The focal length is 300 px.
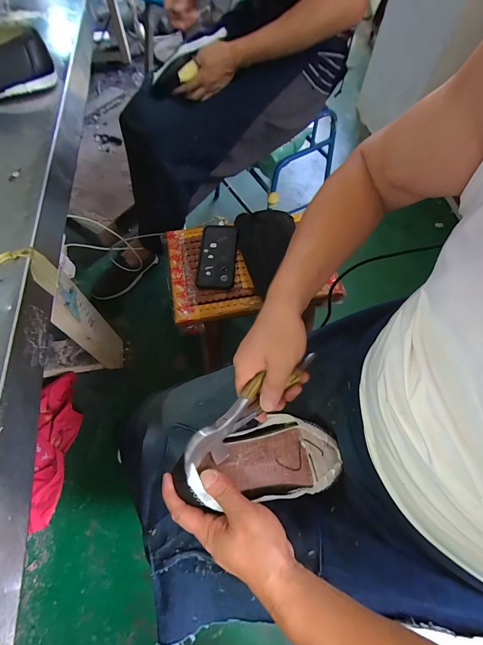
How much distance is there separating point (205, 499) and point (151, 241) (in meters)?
0.822

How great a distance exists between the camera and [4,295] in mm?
342

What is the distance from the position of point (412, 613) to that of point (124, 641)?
79.2 cm

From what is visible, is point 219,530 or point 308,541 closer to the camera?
point 219,530

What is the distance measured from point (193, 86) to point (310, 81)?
31.6 centimetres

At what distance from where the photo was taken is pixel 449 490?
25.1 cm

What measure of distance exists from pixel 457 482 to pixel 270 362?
18.3cm

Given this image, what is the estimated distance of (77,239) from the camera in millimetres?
1333

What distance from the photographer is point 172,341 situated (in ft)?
4.361

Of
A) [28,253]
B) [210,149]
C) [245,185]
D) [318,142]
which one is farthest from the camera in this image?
[245,185]

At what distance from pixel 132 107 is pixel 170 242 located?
0.434 meters

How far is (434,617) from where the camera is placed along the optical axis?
30.7 cm

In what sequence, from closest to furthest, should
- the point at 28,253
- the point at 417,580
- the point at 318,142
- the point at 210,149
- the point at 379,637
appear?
the point at 379,637 → the point at 417,580 → the point at 28,253 → the point at 210,149 → the point at 318,142

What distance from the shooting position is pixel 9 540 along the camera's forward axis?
0.868 feet

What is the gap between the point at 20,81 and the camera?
519mm

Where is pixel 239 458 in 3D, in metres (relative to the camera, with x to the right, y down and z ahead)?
(-0.002, 0.154, 0.345)

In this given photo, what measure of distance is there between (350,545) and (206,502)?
0.177m

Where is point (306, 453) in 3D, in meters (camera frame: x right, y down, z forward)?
(0.080, 0.161, 0.376)

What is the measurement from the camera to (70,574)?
2.612 ft

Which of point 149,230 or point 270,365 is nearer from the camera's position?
point 270,365

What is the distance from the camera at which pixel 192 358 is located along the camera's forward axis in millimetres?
1159

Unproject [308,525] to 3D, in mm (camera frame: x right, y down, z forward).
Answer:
(82, 248, 372)

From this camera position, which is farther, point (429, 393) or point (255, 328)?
point (255, 328)
